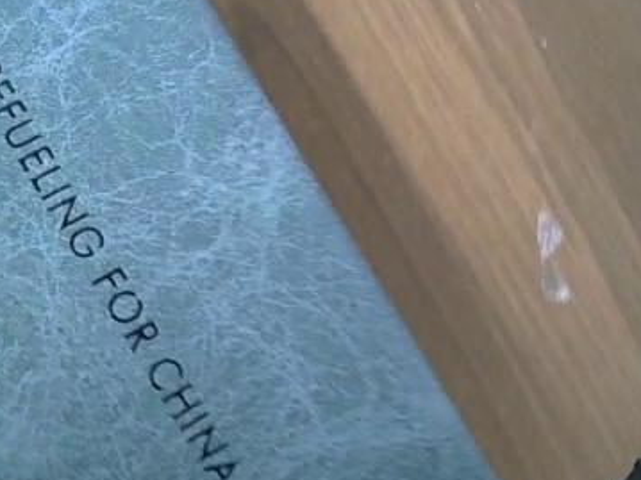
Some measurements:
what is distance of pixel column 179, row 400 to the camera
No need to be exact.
9 centimetres.
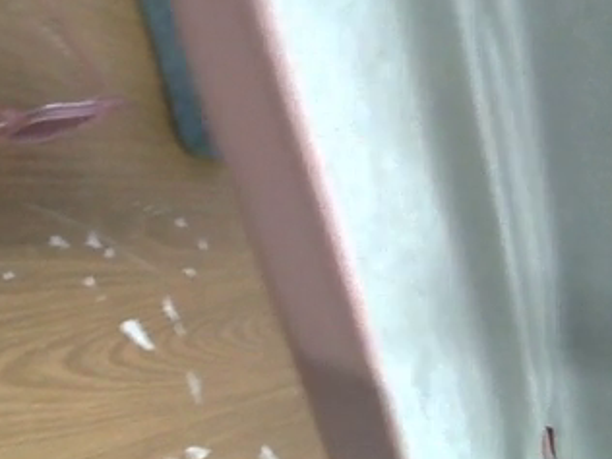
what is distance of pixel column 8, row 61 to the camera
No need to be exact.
38 centimetres.
